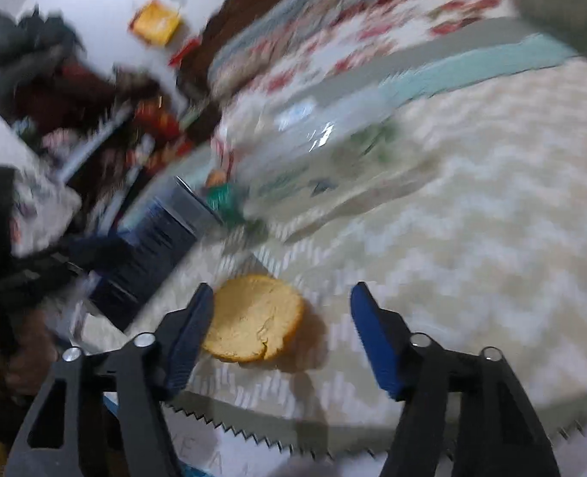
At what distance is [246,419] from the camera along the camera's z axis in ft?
0.472

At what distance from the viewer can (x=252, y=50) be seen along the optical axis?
4.426 feet

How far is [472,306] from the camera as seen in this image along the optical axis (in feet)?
0.360

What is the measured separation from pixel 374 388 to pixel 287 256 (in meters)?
0.121

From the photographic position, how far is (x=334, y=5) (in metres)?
0.982

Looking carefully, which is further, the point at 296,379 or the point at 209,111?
the point at 209,111

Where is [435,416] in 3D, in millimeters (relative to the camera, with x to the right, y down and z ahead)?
(35, 43, 46)

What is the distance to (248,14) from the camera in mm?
1558

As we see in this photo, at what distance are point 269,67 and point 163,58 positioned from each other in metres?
1.337

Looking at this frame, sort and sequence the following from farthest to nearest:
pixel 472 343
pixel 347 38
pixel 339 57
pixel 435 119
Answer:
1. pixel 347 38
2. pixel 339 57
3. pixel 435 119
4. pixel 472 343

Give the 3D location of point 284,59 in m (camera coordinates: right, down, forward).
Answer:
(-0.036, -0.916, 1.134)

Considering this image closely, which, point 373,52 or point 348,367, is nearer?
point 348,367

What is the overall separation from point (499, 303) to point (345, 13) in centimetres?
148.5

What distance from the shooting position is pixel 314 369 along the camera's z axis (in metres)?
0.143

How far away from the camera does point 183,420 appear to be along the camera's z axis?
0.165 m

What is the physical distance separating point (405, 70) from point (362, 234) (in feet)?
0.887

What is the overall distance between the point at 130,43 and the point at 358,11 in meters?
1.958

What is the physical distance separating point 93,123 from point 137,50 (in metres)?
0.883

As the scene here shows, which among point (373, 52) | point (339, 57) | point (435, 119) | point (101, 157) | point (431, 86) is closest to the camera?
point (435, 119)

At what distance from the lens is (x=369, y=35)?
65.6 cm

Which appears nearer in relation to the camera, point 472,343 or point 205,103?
point 472,343

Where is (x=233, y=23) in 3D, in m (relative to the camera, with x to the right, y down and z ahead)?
(-0.475, -1.755, 1.592)

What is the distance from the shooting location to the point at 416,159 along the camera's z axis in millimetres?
185
